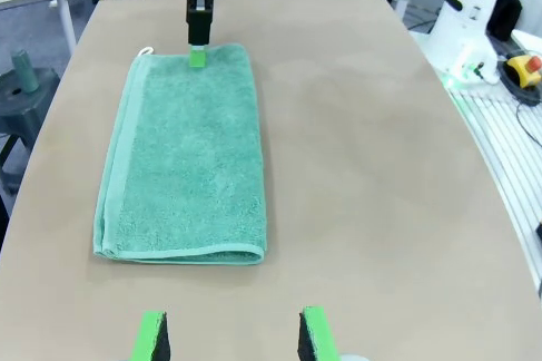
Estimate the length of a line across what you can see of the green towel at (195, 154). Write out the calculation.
Physical size ≈ 17.7 cm
Endpoints: (107, 154), (260, 154)
Size in the image = 260 − 107 = 153 px
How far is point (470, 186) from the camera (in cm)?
45.5
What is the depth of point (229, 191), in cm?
42.1
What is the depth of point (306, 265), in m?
0.39
